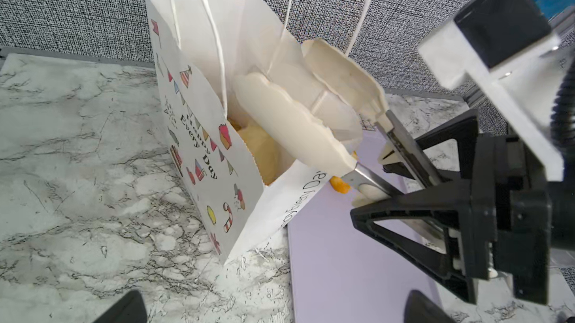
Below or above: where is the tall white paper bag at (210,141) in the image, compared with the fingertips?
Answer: above
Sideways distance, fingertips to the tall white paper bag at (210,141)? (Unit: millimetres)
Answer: left by 55
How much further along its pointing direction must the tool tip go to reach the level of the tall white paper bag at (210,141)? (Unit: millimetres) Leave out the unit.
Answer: 164
